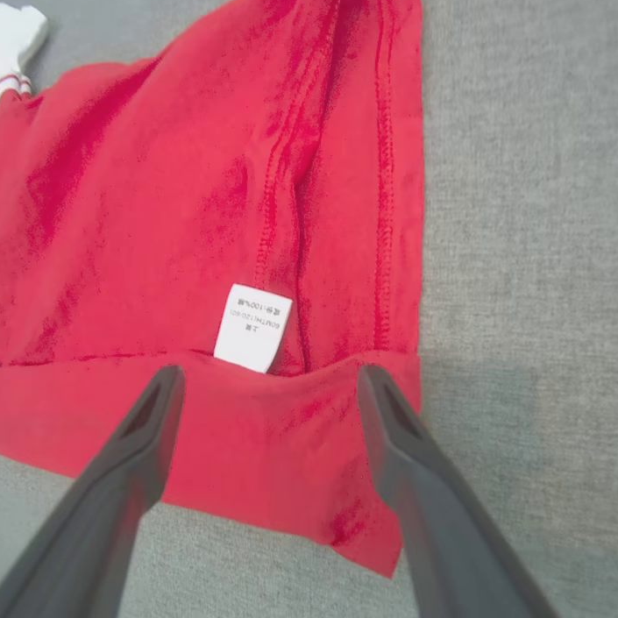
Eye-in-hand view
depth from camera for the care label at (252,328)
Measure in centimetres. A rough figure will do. 17cm.
